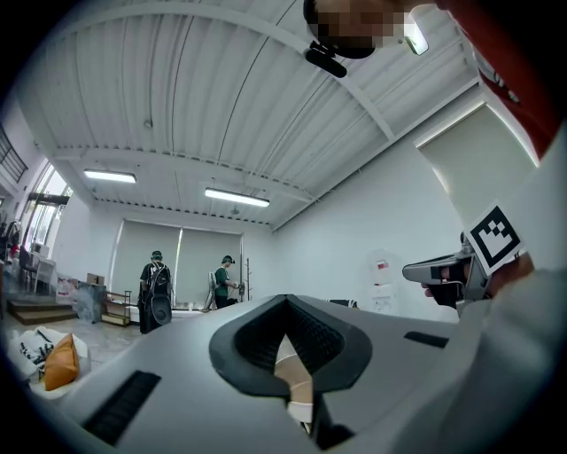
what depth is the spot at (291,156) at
Estimated at 207.7 cm.
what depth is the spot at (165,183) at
Estimated at 216.4 cm.
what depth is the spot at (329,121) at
Estimated at 149.8 cm.
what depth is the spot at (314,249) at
Estimated at 292.3 cm.
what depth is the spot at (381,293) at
Estimated at 133.3 cm.
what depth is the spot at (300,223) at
Estimated at 346.7 cm.
